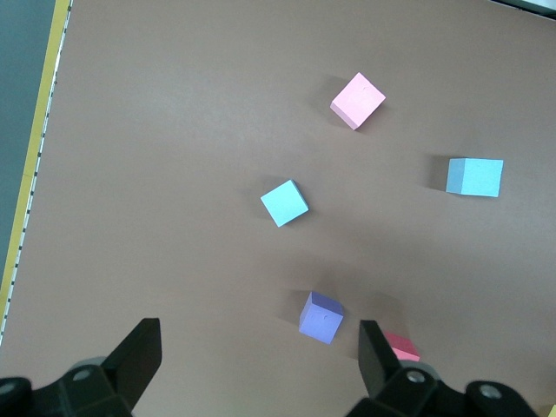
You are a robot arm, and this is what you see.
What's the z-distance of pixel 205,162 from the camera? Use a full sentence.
Measured from the camera, pixel 205,162 is 636 mm away.
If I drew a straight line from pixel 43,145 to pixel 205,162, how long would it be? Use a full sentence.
The Euclidean distance from pixel 43,145 to pixel 205,162 measures 328 mm.
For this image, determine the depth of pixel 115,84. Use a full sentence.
Pixel 115,84 has a depth from the camera of 629 mm.
